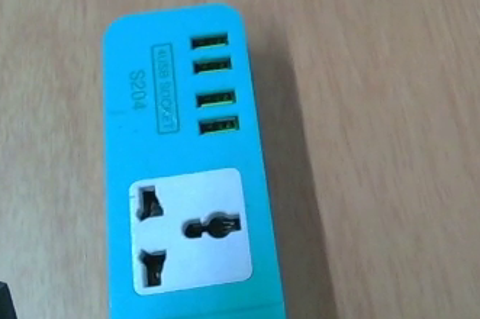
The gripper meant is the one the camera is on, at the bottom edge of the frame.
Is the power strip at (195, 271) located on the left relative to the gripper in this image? Yes.
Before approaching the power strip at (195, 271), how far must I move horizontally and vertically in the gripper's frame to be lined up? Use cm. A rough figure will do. To center the power strip at (195, 271) on the tool axis, the gripper moves 2 centimetres left and 4 centimetres down.
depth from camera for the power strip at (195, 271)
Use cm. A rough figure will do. The depth of the power strip at (195, 271) is 16 centimetres.
